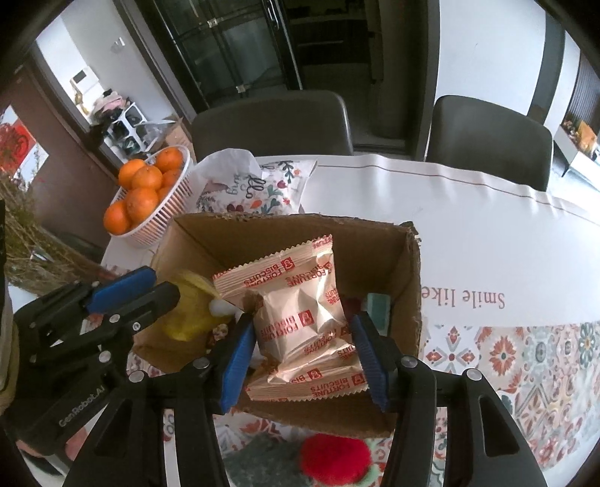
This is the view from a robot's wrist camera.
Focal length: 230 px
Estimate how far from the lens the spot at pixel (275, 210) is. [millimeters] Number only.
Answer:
320
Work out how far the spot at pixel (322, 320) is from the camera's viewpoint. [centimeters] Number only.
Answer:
10.6
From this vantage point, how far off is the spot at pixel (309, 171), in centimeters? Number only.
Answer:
36.4
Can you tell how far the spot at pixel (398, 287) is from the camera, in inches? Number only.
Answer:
7.8
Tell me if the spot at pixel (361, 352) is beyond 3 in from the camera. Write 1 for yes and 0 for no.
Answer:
1
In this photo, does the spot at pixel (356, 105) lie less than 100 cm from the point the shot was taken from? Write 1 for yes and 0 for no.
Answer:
0
